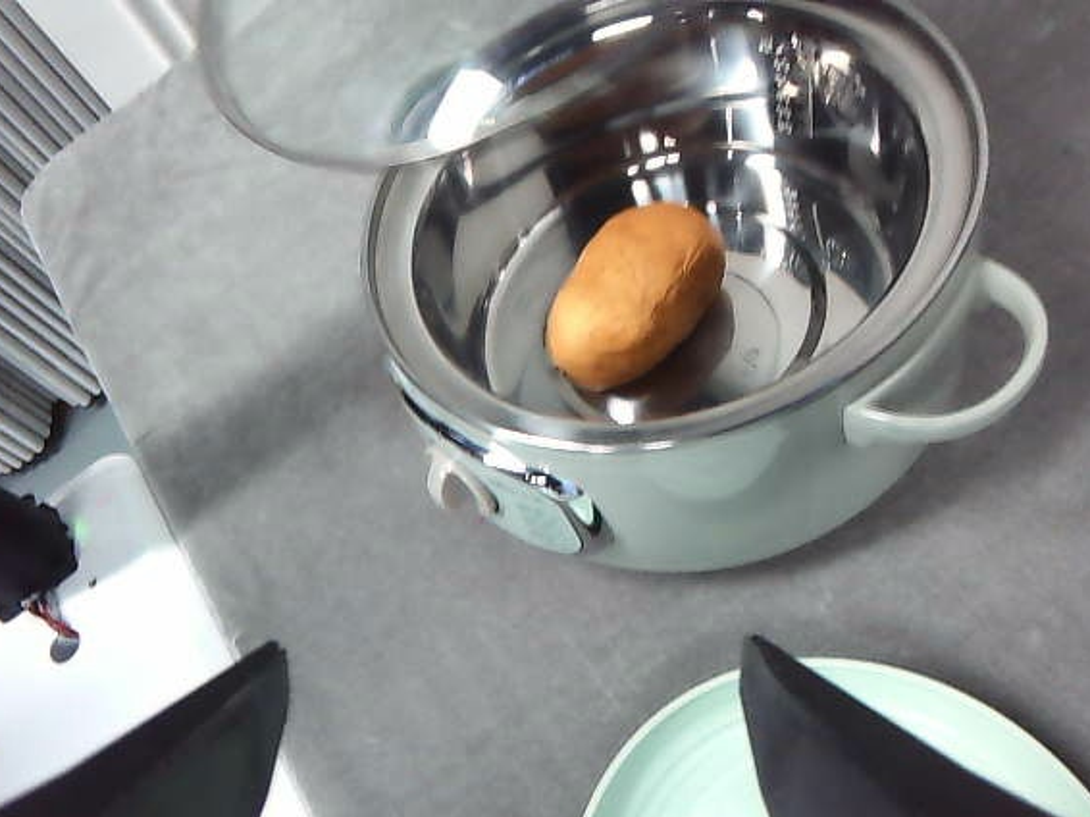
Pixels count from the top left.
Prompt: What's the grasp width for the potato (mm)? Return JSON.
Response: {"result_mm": 58}

